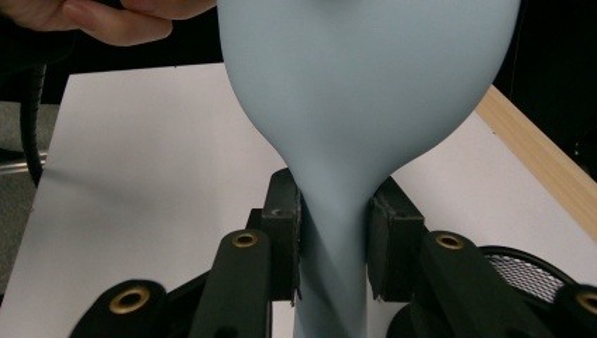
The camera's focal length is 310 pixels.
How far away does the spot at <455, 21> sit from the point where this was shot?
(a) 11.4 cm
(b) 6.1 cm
(b) 6.1 cm
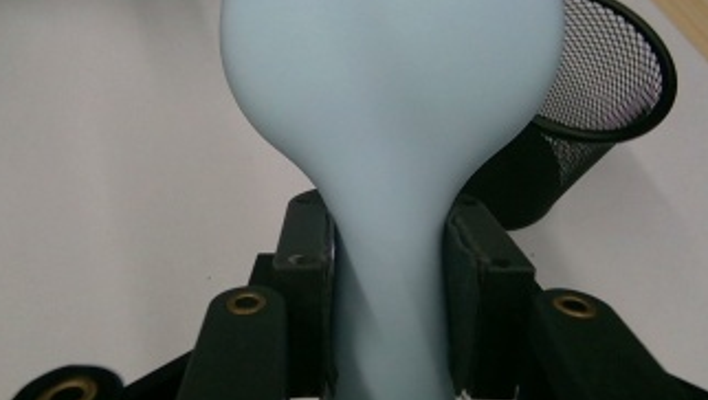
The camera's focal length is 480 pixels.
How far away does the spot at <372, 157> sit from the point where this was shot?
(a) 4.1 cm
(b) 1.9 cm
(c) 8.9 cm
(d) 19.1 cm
(c) 8.9 cm
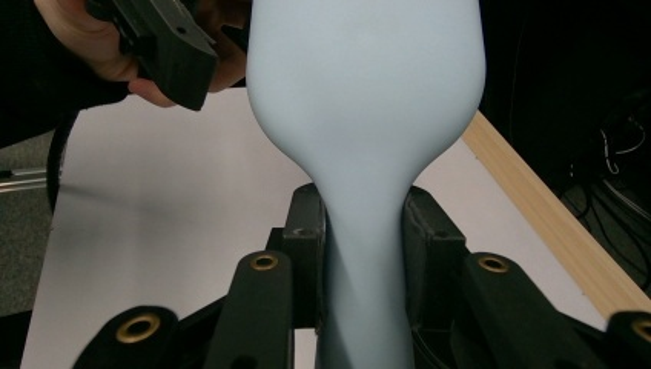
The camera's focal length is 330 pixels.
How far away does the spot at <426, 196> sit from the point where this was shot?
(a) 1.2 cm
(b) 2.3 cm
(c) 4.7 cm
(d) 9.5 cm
(d) 9.5 cm
